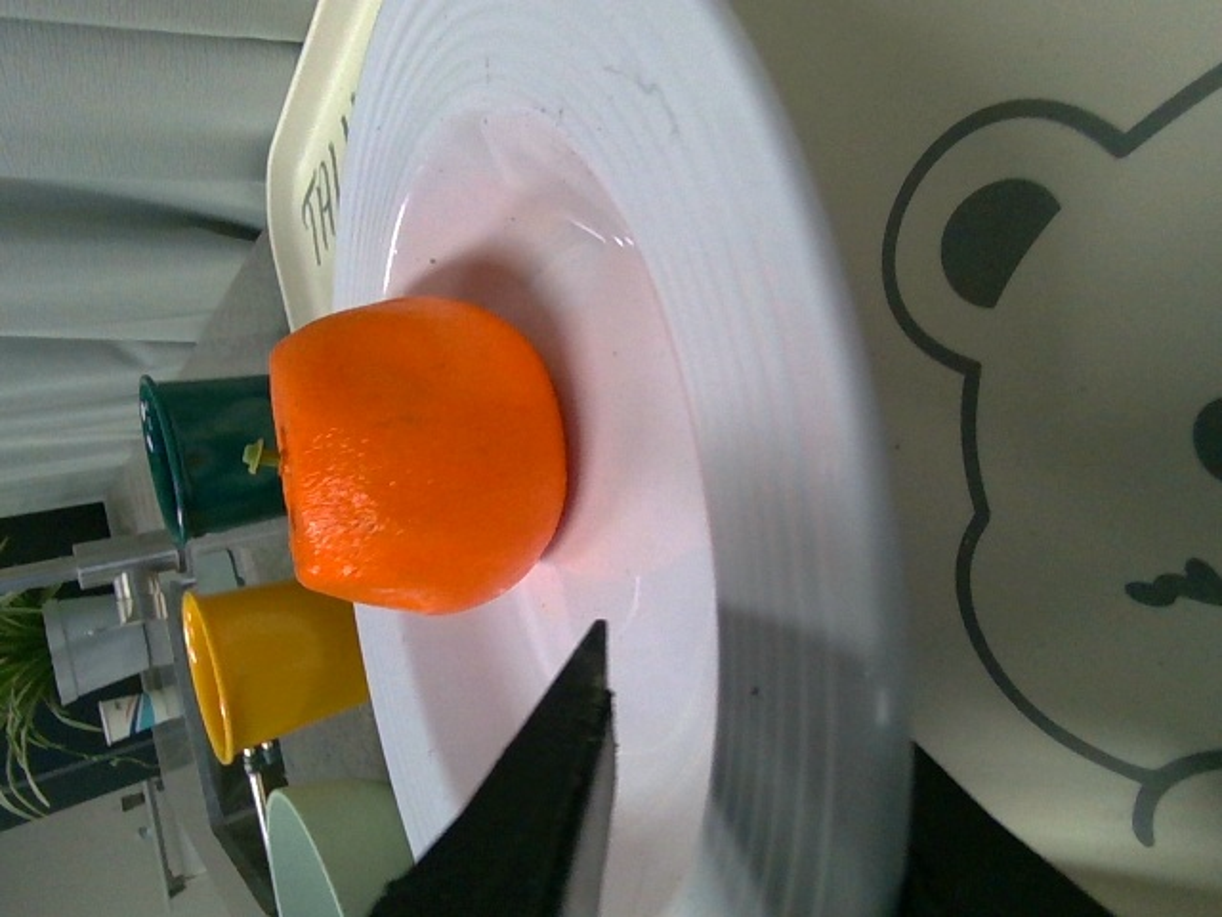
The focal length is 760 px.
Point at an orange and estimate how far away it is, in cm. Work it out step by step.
Position in the image: (413, 405)
Edge pixels: (402, 298), (442, 613)
Size in the image = sqrt((442 - 402)^2 + (613 - 298)^2) = 318 px
Physical size ≈ 6.9 cm
Distance from the camera = focal length * physical size / size in the image = 760 * 6.9 / 318 = 16.5 cm
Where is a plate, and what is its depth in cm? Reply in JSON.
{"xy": [736, 539], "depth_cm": 7.8}
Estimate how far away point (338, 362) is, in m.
0.153
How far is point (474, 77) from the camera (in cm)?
13.5
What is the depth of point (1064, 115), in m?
0.088
